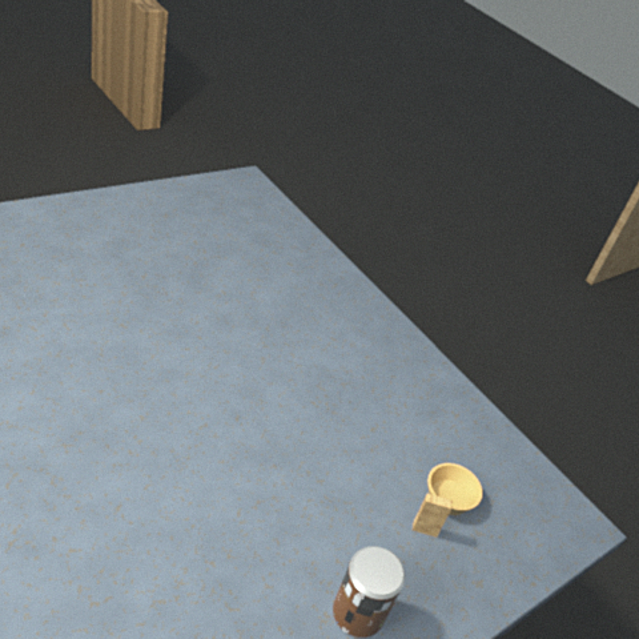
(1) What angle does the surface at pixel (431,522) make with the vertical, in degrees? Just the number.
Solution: 0
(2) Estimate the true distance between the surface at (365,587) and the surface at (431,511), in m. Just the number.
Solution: 0.21
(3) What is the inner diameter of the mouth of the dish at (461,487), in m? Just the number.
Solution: 0.08
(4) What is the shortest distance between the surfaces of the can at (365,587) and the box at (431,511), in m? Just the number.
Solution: 0.13
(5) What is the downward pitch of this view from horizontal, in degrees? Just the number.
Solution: 40
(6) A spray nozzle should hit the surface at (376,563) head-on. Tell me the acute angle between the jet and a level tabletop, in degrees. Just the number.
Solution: 90
